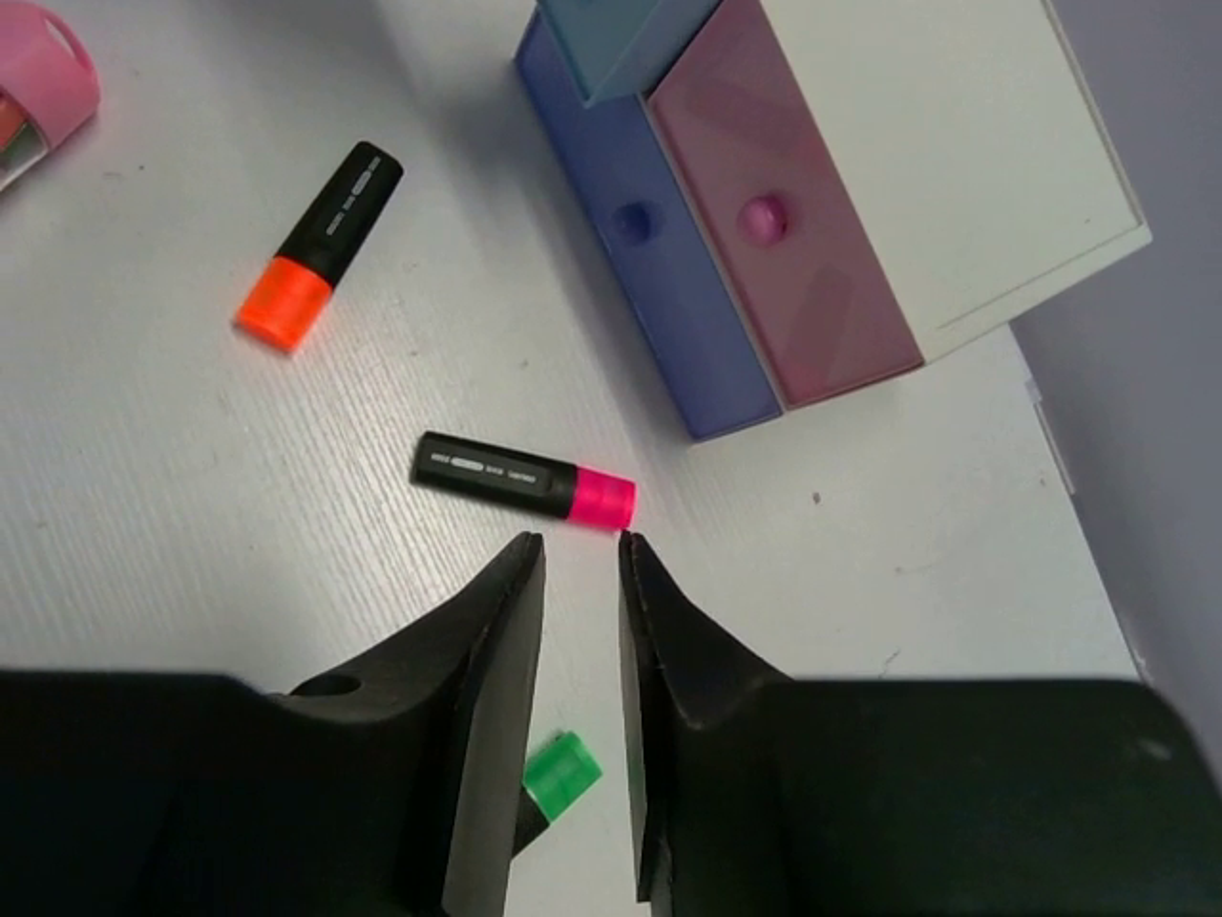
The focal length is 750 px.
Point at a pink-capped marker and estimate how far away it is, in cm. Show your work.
Position in the image: (527, 482)
Edges: (417, 455), (634, 508)
Size in pixels = √((634 − 417)² + (508 − 455)²) = 223 px
Physical size ≈ 10.4 cm
Distance from the camera = focal length × physical size ÷ size in pixels = 750 × 10.4 ÷ 223 = 35.0 cm
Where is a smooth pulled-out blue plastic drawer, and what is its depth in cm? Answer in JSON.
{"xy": [608, 148], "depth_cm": 35.8}
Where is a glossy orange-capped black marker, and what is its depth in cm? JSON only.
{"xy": [302, 276], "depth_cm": 31.5}
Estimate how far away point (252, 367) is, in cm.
31.6
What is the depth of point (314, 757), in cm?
4.6
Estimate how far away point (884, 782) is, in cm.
3.1
